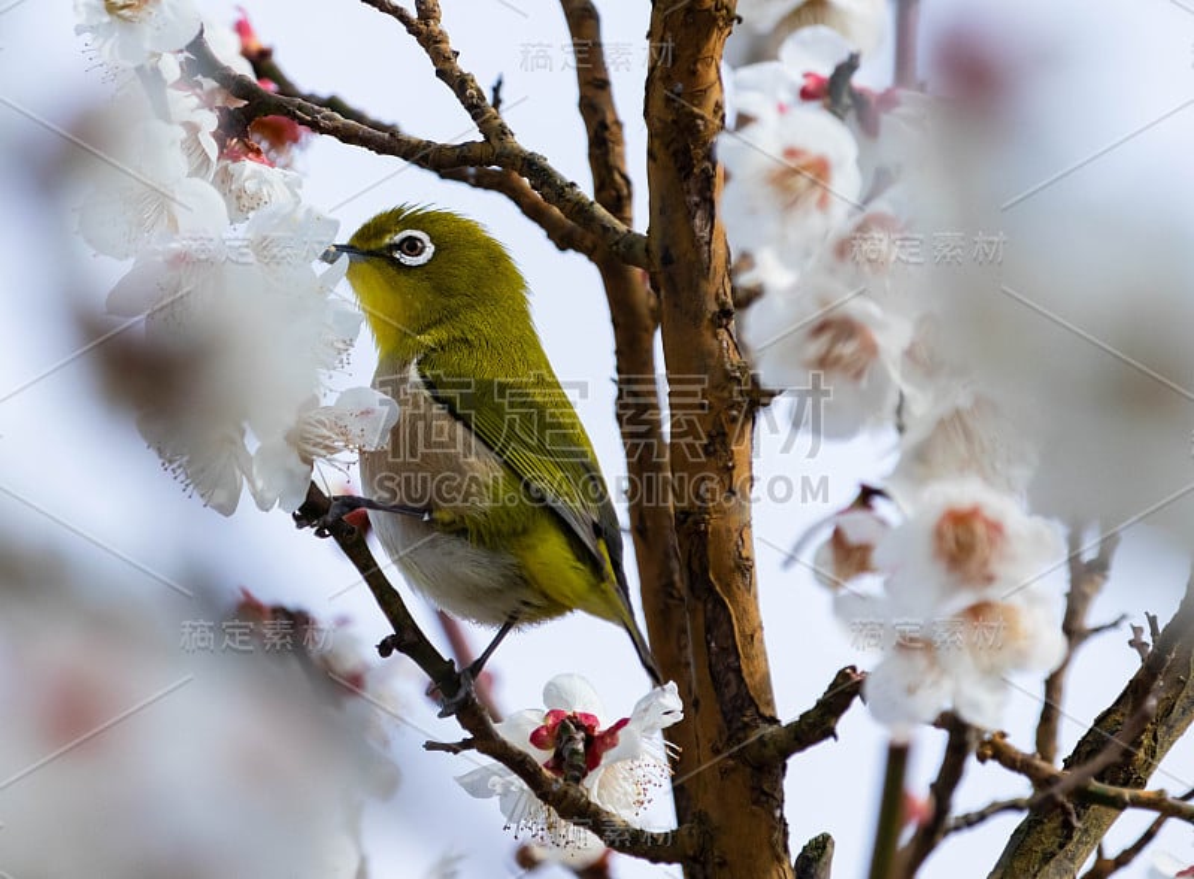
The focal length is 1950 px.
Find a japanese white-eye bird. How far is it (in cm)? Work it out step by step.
Location: (478, 435)
Edge pixels: (397, 211), (657, 681)
Span in the image = sqrt((657 - 397)^2 + (681 - 211)^2) = 537 px
True span: about 10.3 cm
Depth = focal length * true span / span in the image = 1950 * 10.3 / 537 = 37.4 cm
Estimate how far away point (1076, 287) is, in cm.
21.5
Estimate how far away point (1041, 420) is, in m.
0.216
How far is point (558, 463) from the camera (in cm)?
37.7
